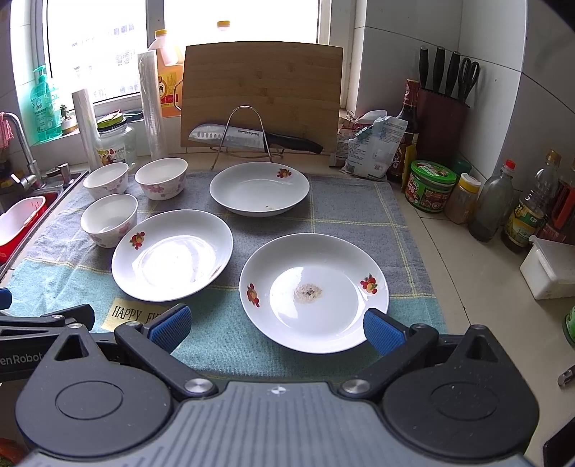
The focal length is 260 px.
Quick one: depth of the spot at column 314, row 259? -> Roughly 36.4 cm.
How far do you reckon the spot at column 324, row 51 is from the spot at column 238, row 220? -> Roughly 40.4 cm.
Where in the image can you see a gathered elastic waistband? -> I can't spot any gathered elastic waistband.
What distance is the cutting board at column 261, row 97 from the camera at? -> Roughly 49.9 cm.
